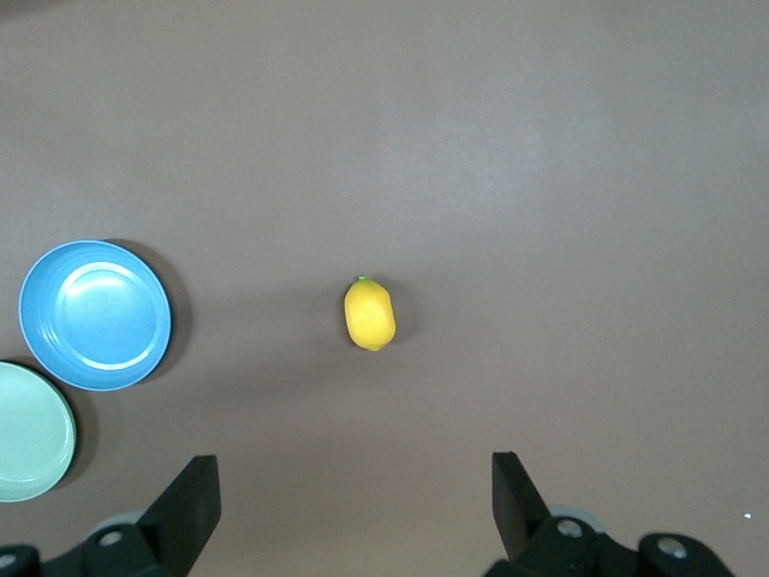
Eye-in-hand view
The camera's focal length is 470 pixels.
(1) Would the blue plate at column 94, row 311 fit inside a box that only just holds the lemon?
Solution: no
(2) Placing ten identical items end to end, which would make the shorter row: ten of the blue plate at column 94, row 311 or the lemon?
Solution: the lemon
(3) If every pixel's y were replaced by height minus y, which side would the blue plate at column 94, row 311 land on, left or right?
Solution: left
